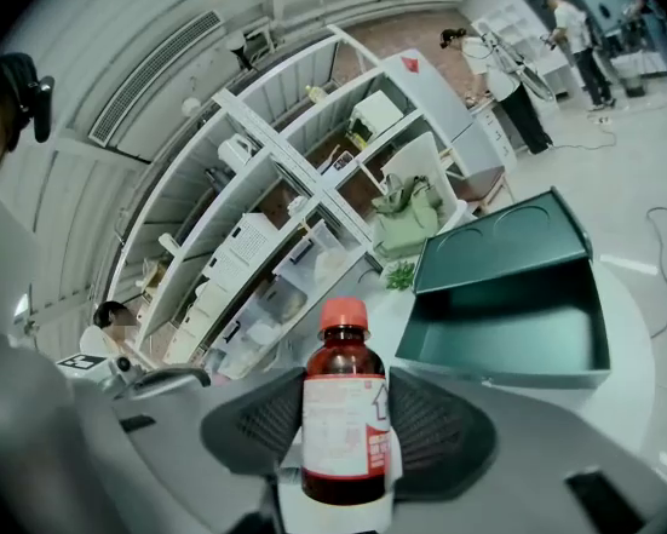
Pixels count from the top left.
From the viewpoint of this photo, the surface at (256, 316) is 105.2 centimetres away.
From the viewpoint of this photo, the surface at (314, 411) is 7.9 centimetres away.
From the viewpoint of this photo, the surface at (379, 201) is 109.7 centimetres away.
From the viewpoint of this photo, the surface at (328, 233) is 105.4 centimetres away.
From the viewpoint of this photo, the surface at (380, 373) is 9.0 centimetres away.
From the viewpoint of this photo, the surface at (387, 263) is 111.2 centimetres away.
